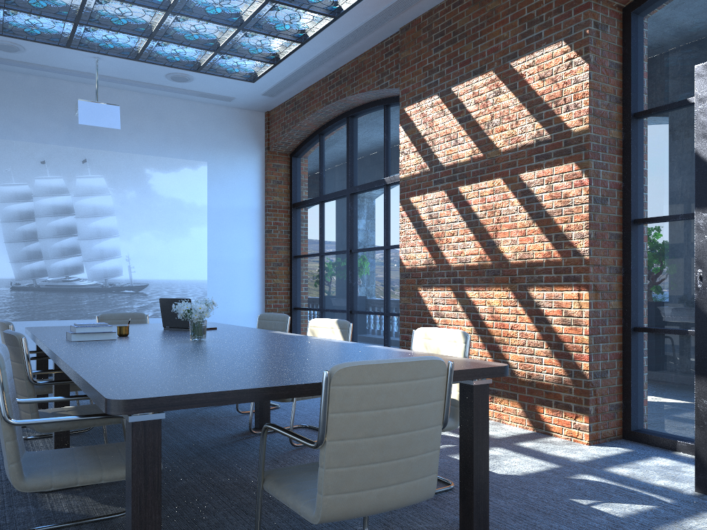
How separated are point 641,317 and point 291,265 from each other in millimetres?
6124

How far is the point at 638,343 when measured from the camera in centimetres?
474

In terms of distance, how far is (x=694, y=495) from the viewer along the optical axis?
3.47 meters

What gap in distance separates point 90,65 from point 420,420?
736cm

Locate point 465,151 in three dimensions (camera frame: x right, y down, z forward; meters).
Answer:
(1.05, -1.29, 5.73)

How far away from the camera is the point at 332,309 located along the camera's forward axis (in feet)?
29.0

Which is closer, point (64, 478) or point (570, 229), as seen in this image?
point (64, 478)

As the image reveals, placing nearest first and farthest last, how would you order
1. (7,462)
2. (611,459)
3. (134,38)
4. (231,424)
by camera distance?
(7,462) < (611,459) < (231,424) < (134,38)

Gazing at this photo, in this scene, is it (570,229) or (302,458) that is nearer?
(302,458)

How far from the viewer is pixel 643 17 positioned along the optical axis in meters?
4.71

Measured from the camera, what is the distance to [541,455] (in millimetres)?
4289

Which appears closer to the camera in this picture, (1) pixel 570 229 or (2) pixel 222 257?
(1) pixel 570 229

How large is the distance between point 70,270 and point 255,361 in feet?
20.8

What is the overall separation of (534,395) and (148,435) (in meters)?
3.67

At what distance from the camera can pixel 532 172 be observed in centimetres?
503

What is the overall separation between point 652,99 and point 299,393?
3.87 meters

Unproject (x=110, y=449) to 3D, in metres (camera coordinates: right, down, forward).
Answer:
(-1.16, 0.76, 2.92)

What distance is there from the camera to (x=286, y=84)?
27.6 ft

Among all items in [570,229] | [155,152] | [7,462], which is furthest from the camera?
[155,152]

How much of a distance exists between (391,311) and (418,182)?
1895 millimetres

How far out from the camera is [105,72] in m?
8.00

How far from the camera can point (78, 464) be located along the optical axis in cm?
267

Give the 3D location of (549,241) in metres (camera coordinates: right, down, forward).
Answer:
(1.56, -0.39, 4.89)
